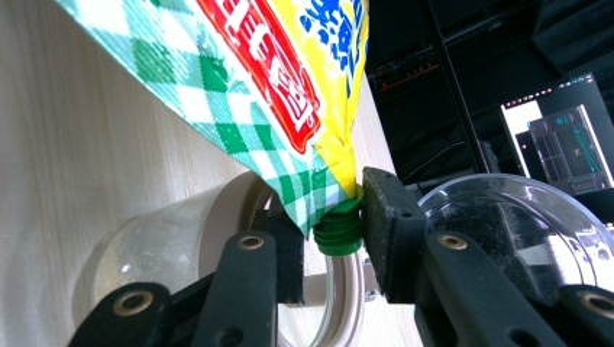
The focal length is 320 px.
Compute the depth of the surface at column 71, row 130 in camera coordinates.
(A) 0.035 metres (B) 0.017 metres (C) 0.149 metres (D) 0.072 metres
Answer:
(C)
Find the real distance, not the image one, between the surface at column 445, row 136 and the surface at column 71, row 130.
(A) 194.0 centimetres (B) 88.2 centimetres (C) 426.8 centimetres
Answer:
(A)
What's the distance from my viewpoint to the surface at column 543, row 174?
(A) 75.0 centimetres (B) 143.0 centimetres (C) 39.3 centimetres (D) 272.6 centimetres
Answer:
(B)
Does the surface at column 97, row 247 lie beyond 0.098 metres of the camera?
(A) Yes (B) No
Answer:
(A)
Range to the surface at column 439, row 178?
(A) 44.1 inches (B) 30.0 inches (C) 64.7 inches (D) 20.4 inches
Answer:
(C)
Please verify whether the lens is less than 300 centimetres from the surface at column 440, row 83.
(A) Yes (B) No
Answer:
(A)
